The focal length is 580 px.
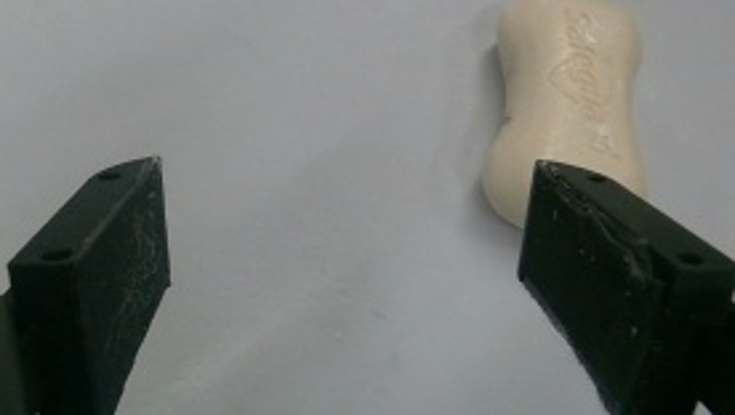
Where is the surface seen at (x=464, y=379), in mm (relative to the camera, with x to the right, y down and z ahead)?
(29, 52, 178)

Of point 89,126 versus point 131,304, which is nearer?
point 131,304

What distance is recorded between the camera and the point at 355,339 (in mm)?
176

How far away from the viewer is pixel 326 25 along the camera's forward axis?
0.22 m

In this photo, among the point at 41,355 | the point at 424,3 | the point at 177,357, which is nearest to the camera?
the point at 41,355

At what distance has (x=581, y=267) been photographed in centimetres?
9.3

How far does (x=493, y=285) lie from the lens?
0.630 ft

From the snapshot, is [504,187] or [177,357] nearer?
[177,357]

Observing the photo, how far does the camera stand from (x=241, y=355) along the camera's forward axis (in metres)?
0.17

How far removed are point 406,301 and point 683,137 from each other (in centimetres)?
13.0

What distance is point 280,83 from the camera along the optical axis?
0.21 meters

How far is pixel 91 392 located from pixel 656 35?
0.832 feet

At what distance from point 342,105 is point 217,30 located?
2.20 inches

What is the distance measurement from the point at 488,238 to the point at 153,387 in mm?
116

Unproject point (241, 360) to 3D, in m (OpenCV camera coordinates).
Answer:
(-0.038, 0.045, 0.167)

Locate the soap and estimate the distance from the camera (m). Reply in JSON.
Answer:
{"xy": [568, 97], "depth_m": 0.189}

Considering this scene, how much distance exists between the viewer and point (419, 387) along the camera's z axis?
17.4cm

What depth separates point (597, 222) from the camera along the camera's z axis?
8.9 centimetres
